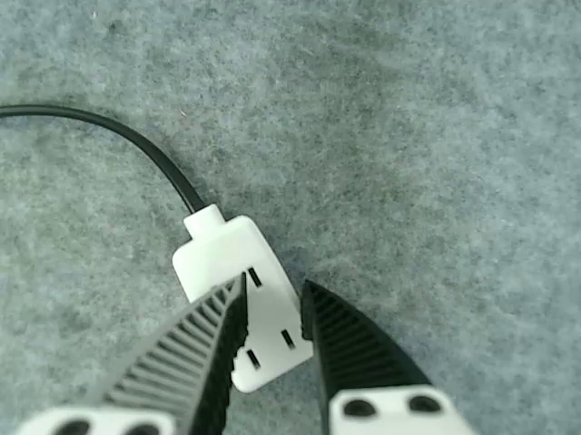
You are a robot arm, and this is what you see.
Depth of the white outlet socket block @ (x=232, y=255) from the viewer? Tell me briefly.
Maybe 12.7cm.

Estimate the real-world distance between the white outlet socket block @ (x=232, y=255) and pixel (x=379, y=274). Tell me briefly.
About 5.5cm, straight-line.

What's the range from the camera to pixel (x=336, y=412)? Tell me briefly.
Roughly 7.1cm.

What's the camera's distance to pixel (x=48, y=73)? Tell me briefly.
Roughly 12.9cm.

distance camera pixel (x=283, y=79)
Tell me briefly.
I'd say 14.1cm.

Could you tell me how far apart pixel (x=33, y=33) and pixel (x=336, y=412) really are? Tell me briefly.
roughly 14.0cm

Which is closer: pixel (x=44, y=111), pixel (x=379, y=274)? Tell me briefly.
That would be pixel (x=44, y=111).

